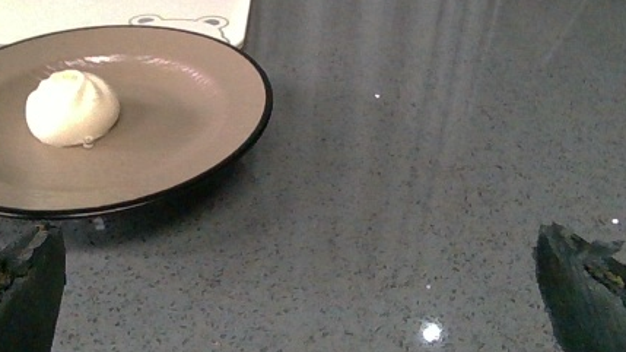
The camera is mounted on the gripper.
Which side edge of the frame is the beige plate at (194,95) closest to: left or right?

left

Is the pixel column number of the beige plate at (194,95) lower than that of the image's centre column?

yes

